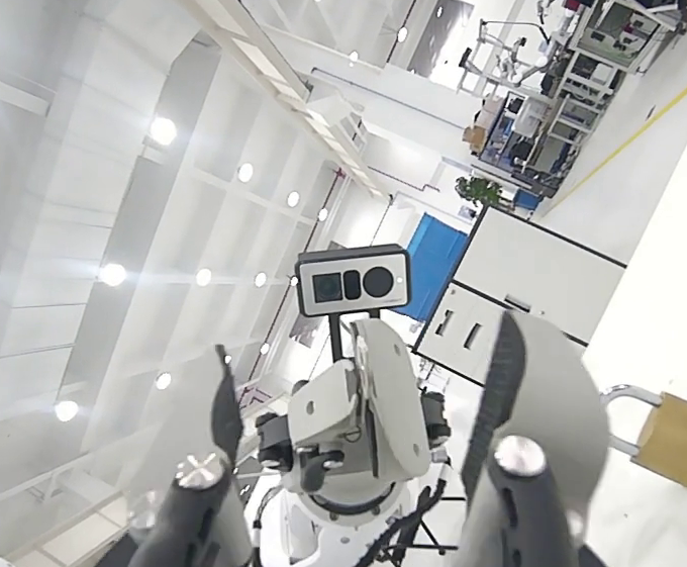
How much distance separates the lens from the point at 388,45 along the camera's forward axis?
6.19 metres

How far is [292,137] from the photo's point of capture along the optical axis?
5752mm

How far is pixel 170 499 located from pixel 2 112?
12.438 ft

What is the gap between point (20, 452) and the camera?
3.93 m

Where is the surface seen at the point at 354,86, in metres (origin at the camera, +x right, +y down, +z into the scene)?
(0.153, -1.886, 4.937)

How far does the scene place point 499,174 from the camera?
5.42 meters

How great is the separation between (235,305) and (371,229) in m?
1.94

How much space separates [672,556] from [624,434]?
120 mm

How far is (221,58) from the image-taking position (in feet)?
14.31

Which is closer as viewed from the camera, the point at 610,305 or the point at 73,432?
the point at 610,305

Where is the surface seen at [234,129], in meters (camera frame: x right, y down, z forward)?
(-0.989, -1.472, 4.861)

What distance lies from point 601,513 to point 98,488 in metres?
5.50

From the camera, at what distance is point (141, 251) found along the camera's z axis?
4352 mm

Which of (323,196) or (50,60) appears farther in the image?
(323,196)

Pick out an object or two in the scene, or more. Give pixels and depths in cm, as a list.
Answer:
- padlock (677, 440): 24.3 cm

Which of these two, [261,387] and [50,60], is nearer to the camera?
[50,60]

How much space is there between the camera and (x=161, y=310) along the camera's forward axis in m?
4.83

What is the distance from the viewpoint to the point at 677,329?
33.7cm
